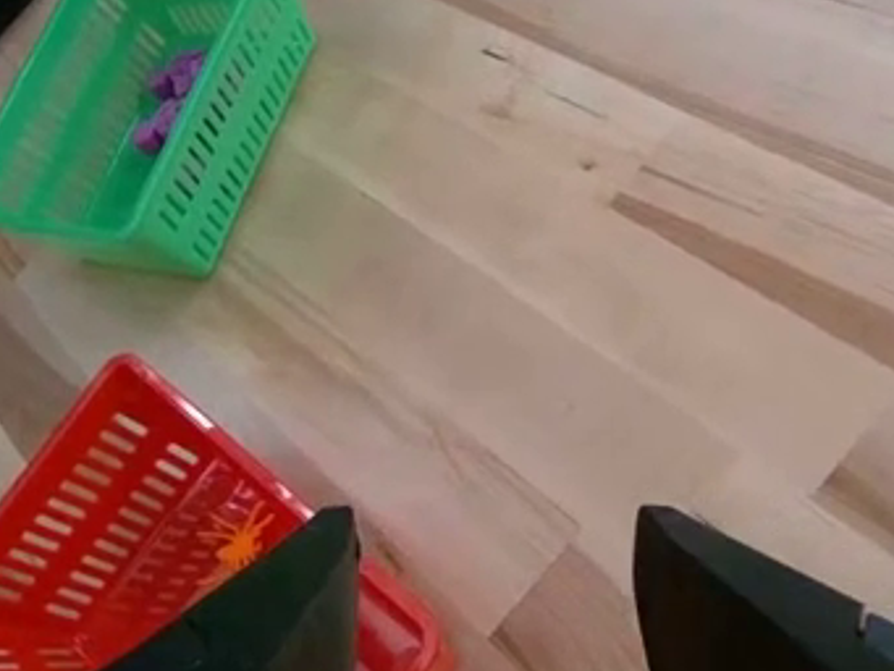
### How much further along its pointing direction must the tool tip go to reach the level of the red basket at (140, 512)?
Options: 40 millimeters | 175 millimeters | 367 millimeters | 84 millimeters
175 millimeters

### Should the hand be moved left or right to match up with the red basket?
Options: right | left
left

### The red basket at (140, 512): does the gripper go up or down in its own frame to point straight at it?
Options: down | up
down

